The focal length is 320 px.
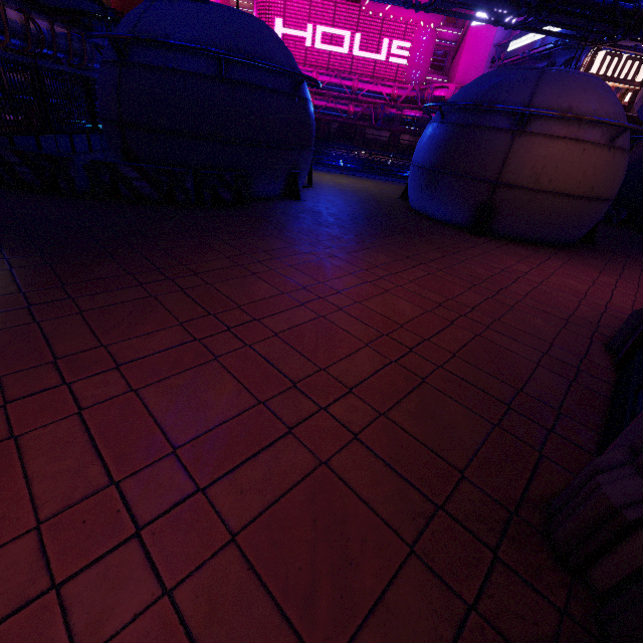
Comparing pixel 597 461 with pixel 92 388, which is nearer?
pixel 597 461

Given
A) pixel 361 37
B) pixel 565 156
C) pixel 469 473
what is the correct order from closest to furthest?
pixel 469 473, pixel 565 156, pixel 361 37

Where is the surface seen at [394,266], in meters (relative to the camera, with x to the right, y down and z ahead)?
(1.65, -1.24, 7.28)

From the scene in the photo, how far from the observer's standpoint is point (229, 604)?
1.88 meters

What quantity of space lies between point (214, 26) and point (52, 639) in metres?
12.5

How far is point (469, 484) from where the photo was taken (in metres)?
2.79

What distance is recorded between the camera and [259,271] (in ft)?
19.7

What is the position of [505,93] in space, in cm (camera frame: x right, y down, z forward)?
(594, -733, 1036)

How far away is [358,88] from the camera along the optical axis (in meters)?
39.9

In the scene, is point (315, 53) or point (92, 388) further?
point (315, 53)

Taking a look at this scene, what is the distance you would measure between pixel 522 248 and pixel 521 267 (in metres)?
2.44

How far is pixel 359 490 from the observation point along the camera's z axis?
2598 millimetres

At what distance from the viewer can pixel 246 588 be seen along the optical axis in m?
1.96

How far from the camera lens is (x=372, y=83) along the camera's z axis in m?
39.8

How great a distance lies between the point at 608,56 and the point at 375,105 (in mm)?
25082

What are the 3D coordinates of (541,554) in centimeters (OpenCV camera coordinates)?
(162, 172, 238)

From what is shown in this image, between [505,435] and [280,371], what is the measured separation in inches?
98.0

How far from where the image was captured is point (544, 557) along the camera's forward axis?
7.75 feet

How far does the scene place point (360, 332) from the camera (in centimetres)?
468

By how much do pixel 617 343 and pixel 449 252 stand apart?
455 centimetres

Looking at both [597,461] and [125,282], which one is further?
[125,282]

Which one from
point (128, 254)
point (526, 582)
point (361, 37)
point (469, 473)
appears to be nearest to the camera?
point (526, 582)

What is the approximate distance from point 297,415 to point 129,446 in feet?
4.77
